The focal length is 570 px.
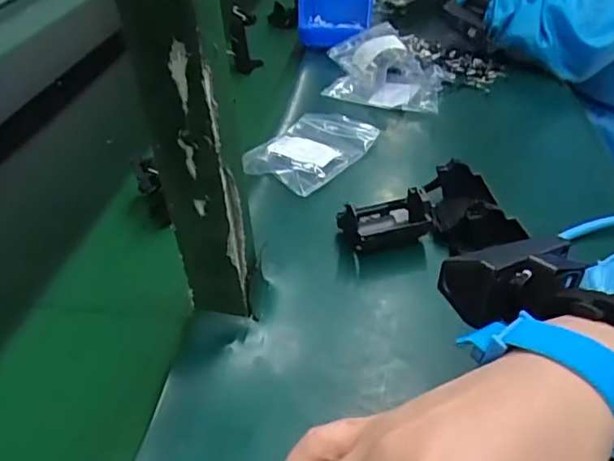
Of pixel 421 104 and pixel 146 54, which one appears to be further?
pixel 421 104

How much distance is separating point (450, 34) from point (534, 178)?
0.268 metres

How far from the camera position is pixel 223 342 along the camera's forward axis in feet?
1.303

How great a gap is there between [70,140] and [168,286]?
0.685 ft

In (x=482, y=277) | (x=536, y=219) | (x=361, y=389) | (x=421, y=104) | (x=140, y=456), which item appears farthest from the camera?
(x=536, y=219)

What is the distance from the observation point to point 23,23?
1155mm

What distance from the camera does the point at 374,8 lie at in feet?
3.244

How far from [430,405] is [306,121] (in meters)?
0.491

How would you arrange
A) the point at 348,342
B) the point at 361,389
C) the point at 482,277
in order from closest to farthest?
the point at 482,277
the point at 361,389
the point at 348,342

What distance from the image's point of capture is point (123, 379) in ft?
1.283

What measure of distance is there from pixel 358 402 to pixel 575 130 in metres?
0.684

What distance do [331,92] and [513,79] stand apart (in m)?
0.235

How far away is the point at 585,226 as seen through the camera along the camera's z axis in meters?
0.479

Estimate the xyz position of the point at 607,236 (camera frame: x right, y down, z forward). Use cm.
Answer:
(25.5, 0.5, 48.2)

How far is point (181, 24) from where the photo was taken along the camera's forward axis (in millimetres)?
281

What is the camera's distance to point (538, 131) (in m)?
0.829

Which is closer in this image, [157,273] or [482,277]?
[482,277]

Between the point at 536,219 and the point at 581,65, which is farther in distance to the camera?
the point at 536,219

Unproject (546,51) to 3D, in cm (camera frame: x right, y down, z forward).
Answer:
(31.1, -23.3, 73.9)

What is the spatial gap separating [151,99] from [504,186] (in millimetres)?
719

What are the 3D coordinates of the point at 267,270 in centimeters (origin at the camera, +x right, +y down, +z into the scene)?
(-3.1, 3.2, 45.0)

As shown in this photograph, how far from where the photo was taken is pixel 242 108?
941mm

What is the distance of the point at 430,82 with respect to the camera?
69.7 centimetres
